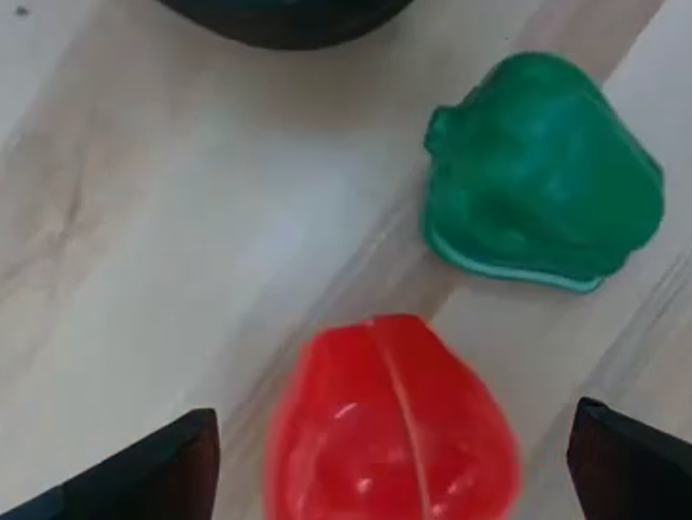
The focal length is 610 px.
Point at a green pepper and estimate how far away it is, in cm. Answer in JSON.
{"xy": [543, 169], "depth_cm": 12.6}
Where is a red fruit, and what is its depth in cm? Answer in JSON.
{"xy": [388, 449], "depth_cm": 12.5}
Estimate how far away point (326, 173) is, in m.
0.172
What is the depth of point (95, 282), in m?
0.179
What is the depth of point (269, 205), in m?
0.173
